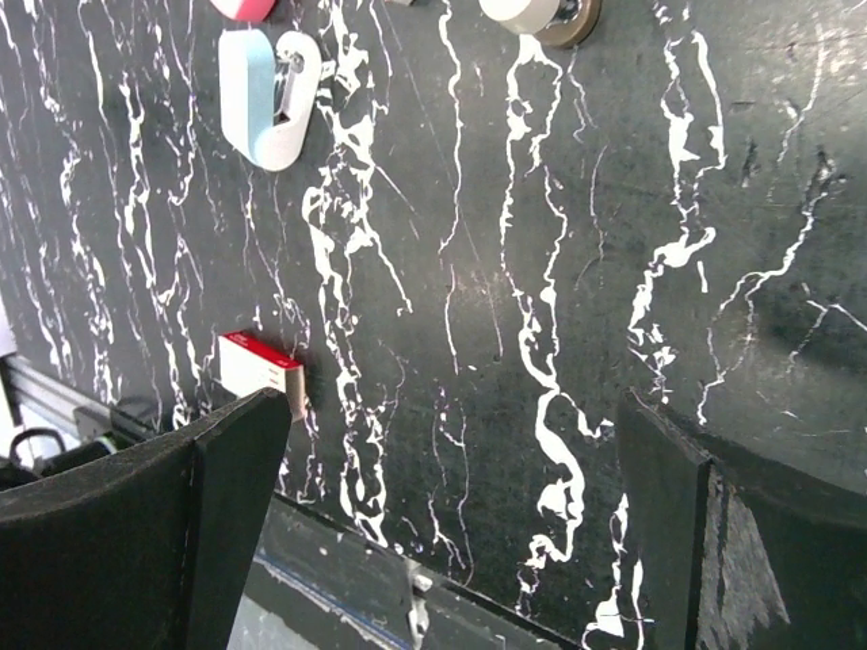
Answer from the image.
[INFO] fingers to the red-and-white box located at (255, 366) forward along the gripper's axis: 13.8 cm
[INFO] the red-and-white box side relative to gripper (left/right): Left
